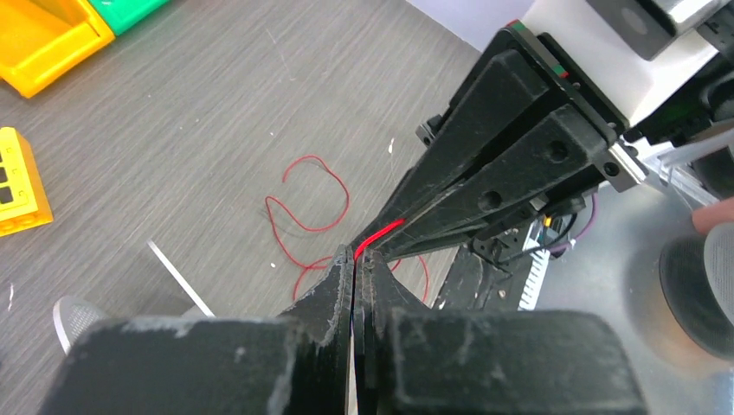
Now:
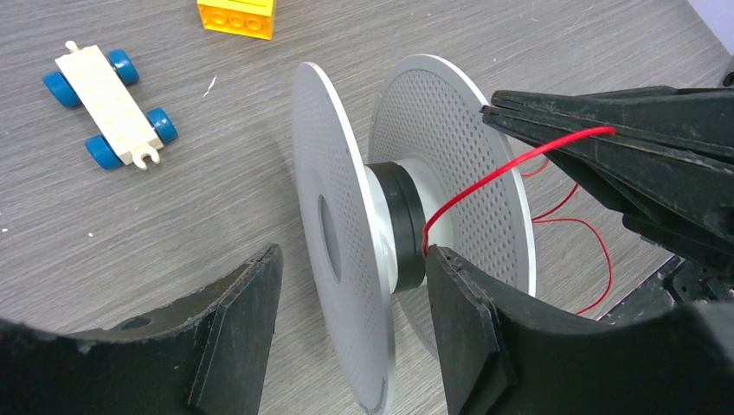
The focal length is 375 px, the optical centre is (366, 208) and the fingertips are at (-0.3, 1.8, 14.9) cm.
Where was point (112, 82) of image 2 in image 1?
out of view
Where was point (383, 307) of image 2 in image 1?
out of view
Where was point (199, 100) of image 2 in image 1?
[6, 316]
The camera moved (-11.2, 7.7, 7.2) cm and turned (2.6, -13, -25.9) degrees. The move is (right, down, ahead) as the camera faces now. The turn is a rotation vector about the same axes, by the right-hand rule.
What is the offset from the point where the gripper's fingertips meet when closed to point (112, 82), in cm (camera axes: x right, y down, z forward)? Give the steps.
Same point in image 1: out of view, so can't triangulate
Depth by eye ≈ 29.1 cm
Right of the camera ≈ -20.0 cm
Down from the camera ≈ -9.9 cm
Offset = (right, down, depth) - fingertips = (-20.0, -9.9, 29.1) - (-0.3, 1.8, 14.9) = (-19.7, -11.7, 14.2) cm
If I closed now, would that point be between the fingertips? no
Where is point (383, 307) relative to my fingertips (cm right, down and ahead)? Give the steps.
Same point in image 1: out of view, so can't triangulate
Depth by eye ≈ 13.5 cm
Right of the camera = (x - centre x) × depth / focal length = (383 - 366) × 13.5 / 375 = 0.6 cm
Down from the camera = (y - centre y) × depth / focal length = (307 - 208) × 13.5 / 375 = 3.6 cm
Offset = (right, down, depth) - fingertips = (0.6, 3.6, 13.5) - (-0.3, 1.8, 14.9) = (0.9, 1.8, -1.4) cm
If I closed now, would that point be between the fingertips? yes
